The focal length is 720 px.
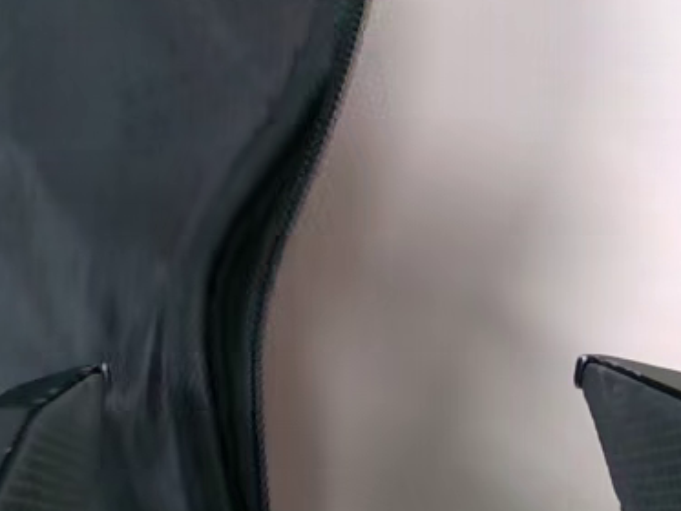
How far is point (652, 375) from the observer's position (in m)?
0.10

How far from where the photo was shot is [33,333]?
0.13 meters

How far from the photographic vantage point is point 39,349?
132 millimetres

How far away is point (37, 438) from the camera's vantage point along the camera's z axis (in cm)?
7.2

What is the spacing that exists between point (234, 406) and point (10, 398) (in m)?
0.04

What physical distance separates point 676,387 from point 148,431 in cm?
7.3

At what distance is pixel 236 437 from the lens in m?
0.11

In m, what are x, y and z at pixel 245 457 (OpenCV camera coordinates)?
(-0.014, 0.030, 0.106)

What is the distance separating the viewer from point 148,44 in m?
0.14

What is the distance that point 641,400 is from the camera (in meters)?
0.09

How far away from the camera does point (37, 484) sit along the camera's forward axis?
72 mm

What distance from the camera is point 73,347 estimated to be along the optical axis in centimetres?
12.7

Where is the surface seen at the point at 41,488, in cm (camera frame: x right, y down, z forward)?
(-3.2, 2.5, 7.3)

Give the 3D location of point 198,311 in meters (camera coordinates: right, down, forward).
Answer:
(-0.023, 0.009, 0.113)
